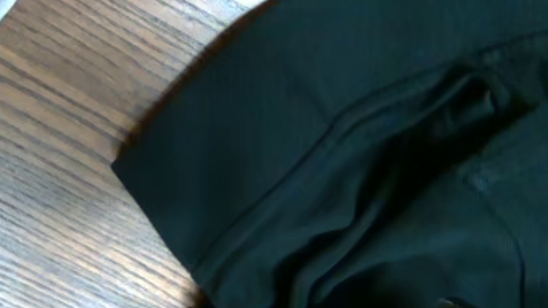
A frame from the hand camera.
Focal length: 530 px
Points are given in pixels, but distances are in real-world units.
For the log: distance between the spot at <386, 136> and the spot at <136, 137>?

103 millimetres

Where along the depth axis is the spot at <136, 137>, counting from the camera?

210 millimetres

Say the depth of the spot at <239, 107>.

207 millimetres

